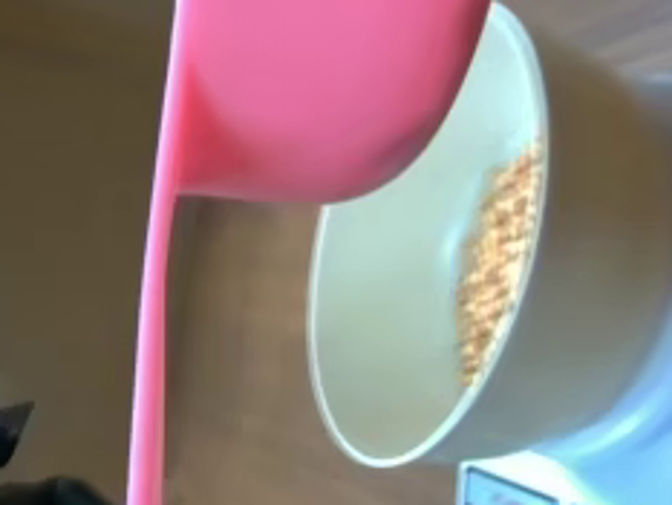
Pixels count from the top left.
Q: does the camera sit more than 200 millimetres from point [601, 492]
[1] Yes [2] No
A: 1
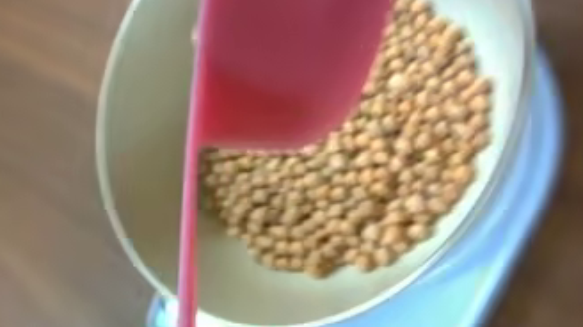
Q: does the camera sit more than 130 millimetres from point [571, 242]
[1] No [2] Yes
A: 2
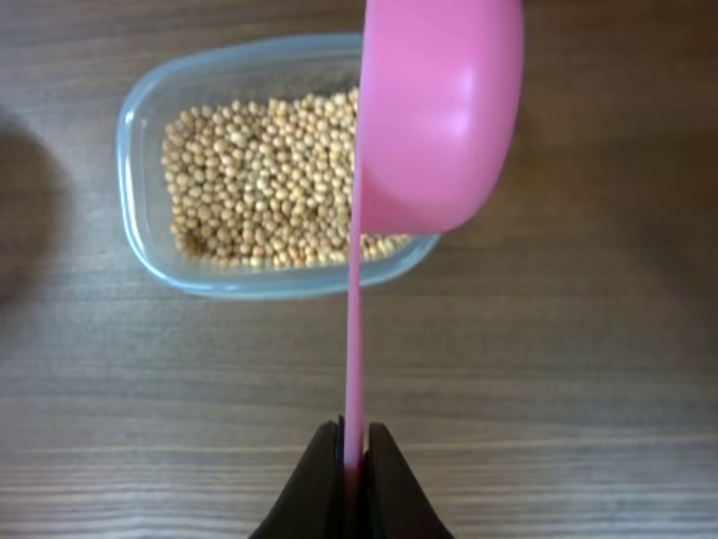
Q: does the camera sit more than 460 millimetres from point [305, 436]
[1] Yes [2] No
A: 2
